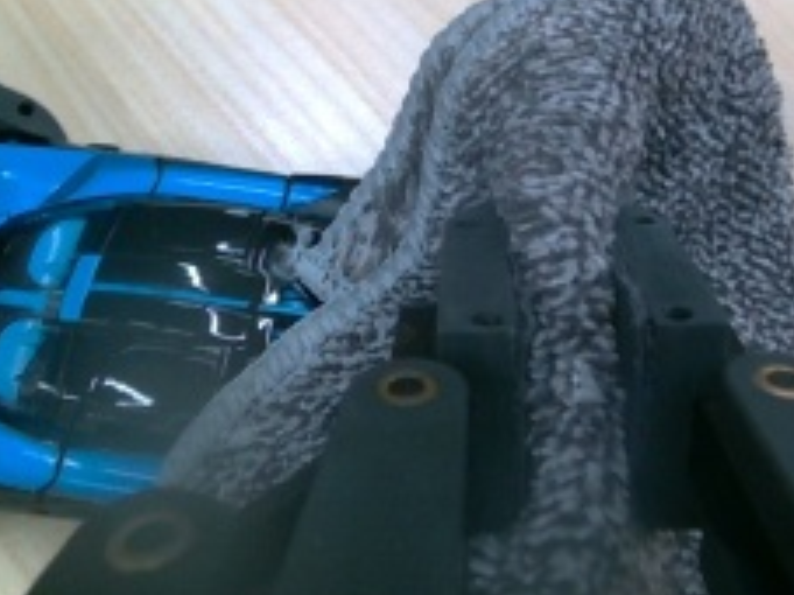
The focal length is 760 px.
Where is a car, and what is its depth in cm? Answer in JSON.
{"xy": [57, 285], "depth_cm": 13.2}
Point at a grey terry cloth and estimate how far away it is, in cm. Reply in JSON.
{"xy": [592, 103], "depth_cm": 8.7}
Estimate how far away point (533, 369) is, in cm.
7.2
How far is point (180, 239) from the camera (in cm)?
13.7
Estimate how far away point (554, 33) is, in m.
0.092
